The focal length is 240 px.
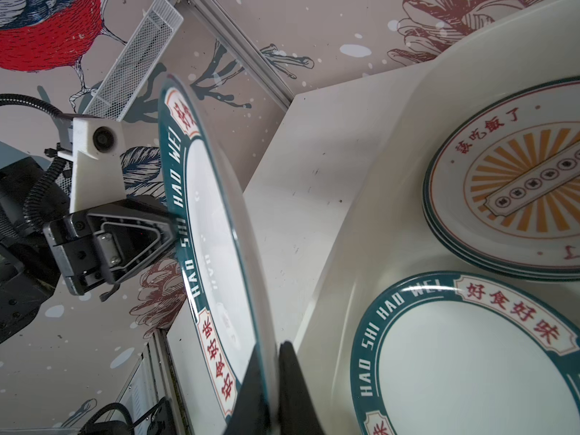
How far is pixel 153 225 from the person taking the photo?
199 millimetres

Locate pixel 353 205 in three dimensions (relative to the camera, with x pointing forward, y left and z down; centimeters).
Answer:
(27.7, -6.9, -1.2)

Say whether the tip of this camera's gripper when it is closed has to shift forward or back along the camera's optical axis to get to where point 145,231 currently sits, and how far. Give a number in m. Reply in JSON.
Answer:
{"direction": "forward", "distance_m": 0.120}

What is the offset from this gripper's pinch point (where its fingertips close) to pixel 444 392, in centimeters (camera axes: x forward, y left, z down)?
(12.8, -14.0, 9.3)

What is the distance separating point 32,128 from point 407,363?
713mm

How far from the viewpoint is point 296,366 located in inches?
3.15

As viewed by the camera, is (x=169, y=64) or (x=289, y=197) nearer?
(x=289, y=197)

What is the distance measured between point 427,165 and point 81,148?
36.8cm

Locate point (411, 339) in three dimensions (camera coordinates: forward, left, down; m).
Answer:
(0.254, -0.120, 0.113)

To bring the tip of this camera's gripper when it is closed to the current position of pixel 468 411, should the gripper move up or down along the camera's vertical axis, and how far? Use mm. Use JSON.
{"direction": "down", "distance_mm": 97}

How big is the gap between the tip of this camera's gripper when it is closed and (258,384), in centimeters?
2.4

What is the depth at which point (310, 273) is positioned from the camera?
1.281ft

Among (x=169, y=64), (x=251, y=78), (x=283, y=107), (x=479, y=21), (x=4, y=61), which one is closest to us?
(x=479, y=21)

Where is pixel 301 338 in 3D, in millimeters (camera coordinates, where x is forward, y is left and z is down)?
(250, -11, 114)

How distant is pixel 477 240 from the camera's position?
9.67 inches

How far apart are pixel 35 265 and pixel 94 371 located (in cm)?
54.5

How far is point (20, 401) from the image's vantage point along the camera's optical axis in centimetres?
52.3

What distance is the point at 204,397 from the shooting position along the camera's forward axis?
1.419ft

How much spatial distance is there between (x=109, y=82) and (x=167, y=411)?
623 mm

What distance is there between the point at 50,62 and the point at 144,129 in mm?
187

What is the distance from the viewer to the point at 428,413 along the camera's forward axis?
223 mm

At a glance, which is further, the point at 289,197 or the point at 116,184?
the point at 289,197

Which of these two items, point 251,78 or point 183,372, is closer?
point 183,372

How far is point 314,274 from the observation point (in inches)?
15.12

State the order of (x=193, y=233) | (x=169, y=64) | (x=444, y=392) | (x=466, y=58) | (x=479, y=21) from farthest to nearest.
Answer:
1. (x=169, y=64)
2. (x=479, y=21)
3. (x=466, y=58)
4. (x=444, y=392)
5. (x=193, y=233)

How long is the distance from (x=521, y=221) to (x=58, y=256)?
0.406m

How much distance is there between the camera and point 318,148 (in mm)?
516
